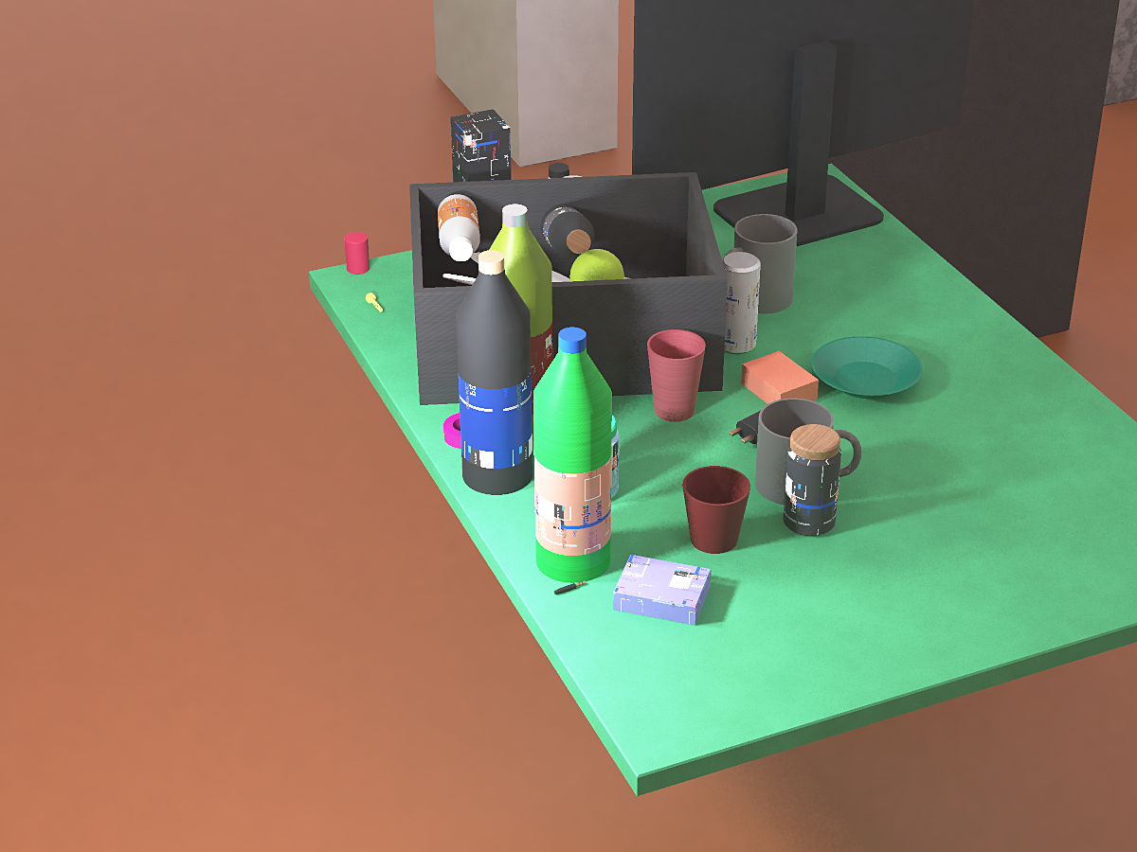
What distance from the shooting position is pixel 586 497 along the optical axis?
2321mm

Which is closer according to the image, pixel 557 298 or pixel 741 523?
pixel 741 523

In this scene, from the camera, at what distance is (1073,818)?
120.70 inches

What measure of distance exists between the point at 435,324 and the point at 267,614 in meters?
1.010

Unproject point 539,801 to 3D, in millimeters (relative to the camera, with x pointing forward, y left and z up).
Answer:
(3101, 44, -566)

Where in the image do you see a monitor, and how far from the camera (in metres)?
(791, 95), 3.000 metres

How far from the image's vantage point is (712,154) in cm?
298.7

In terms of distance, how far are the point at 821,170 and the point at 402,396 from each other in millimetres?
769

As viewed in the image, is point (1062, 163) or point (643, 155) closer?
point (643, 155)

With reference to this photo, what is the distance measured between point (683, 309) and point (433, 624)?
1006mm

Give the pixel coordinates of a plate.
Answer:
(867, 366)

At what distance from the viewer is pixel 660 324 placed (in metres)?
2.658

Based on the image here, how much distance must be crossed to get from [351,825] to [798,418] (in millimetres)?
1001

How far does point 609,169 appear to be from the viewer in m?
4.826

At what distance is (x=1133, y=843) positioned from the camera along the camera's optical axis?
302.4 centimetres

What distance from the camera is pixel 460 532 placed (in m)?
3.659

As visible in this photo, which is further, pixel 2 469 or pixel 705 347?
pixel 2 469

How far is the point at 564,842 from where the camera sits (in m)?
3.030

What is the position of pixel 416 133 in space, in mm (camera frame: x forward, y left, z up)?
(4989, 368, 708)
